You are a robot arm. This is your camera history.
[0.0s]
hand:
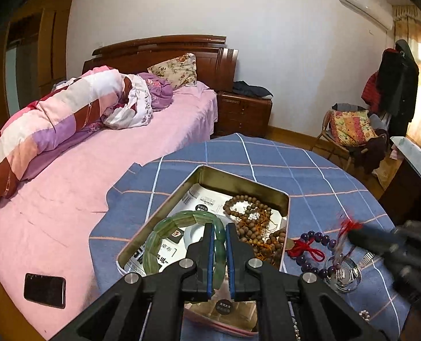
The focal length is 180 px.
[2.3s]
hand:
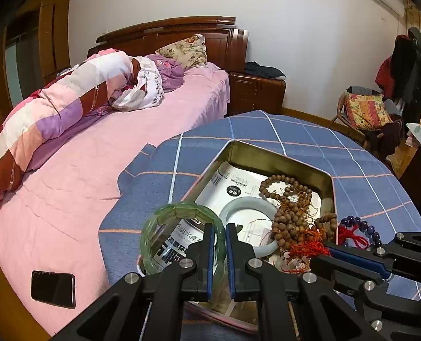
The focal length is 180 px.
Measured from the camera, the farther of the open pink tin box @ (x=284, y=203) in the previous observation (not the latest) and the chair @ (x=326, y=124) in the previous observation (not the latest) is the chair.
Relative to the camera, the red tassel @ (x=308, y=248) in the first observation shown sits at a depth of 0.190 m.
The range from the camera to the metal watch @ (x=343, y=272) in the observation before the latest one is 0.165 m.
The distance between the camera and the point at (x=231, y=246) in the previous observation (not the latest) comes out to 0.089 m.
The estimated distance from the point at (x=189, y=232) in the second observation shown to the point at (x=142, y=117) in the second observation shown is 0.666 m.
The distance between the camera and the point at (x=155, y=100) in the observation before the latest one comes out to 1.013 m.
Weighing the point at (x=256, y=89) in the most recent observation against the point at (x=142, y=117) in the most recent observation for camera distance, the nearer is the point at (x=142, y=117) in the most recent observation.
